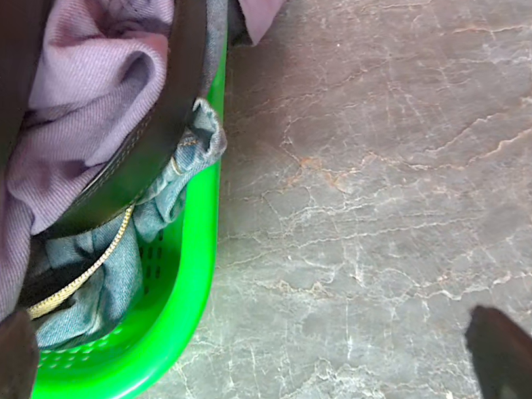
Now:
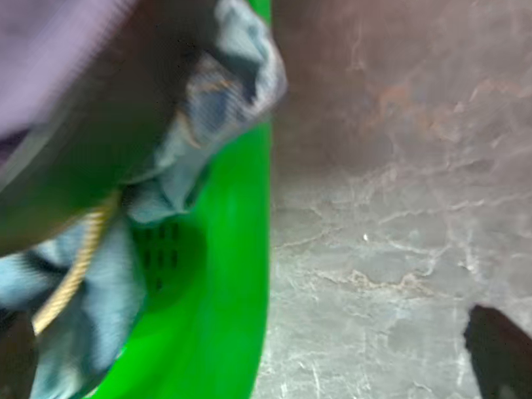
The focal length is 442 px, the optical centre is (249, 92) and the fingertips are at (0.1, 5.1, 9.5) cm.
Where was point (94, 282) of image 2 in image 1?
[112, 266]
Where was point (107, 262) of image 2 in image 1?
[122, 253]
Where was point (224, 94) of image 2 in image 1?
[193, 147]
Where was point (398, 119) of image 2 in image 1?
[313, 178]
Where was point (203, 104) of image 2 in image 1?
[183, 152]
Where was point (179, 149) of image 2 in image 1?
[170, 176]
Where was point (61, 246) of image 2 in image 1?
[94, 240]
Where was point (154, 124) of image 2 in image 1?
[162, 160]
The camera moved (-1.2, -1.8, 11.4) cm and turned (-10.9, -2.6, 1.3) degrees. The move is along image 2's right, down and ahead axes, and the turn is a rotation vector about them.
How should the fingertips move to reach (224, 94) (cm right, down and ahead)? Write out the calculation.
In image 1: (193, 147)
Lens distortion: small, but non-square pixels can throw off triangulation
Depth ≈ 11.9 cm
Right of the camera = (x - centre x) · depth / focal length = (224 - 249) · 11.9 / 442 = -0.7 cm
Down from the camera = (y - centre y) · depth / focal length = (94 - 92) · 11.9 / 442 = 0.1 cm
Offset = (right, down, depth) - fingertips = (-0.7, 0.1, 11.9) - (0.1, 5.1, 9.5) = (-0.8, -5.0, 2.4) cm
Is that point where the fingertips would close? no
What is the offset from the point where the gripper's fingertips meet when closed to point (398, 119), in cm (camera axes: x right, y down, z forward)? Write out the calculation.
In image 1: (313, 178)
Lens distortion: small
Without the rotation = (313, 178) rotated by (10.9, 2.6, -1.3) degrees = (333, 91)
Shift in x = 333 - 398 = -65 px
Pixels from centre = 333 - 249 = 84 px
Depth = (focal length · move right - pixels from centre · move ahead) / shift = (442 · (-1.2) - 84 · 11.4) / (-65) = (-530.4 - 957.6) / (-65) = -1488 / (-65) = 22.9 cm
Right of the camera = (x - centre x) · depth / focal length = (398 - 249) · 22.9 / 442 = 7.7 cm
Down from the camera = (y - centre y) · depth / focal length = (119 - 92) · 22.9 / 442 = 1.4 cm
Offset = (right, down, depth) - fingertips = (7.7, 1.4, 22.9) - (0.1, 5.1, 9.5) = (7.6, -3.7, 13.4) cm
Is that point where the fingertips would close? no
